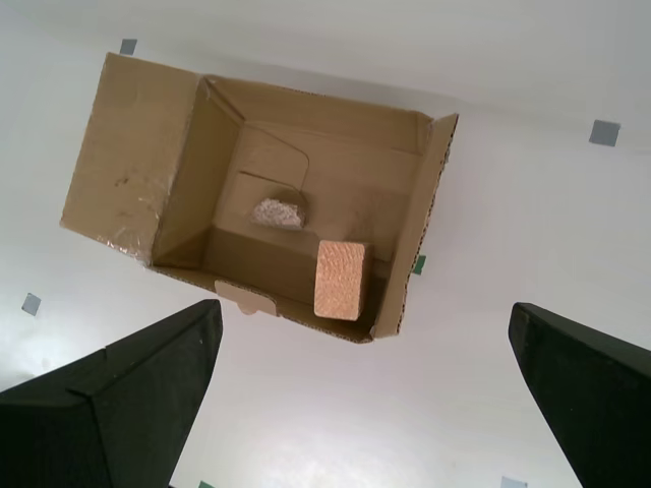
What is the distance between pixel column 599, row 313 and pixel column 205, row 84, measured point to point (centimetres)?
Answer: 45.3 cm
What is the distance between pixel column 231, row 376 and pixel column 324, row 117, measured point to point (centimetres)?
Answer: 31.0 cm
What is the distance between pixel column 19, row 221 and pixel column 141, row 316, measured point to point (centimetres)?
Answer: 23.7 cm
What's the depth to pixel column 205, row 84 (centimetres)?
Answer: 39.4 cm
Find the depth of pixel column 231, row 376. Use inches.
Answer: 18.0 in
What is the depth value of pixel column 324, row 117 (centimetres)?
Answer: 41.5 cm
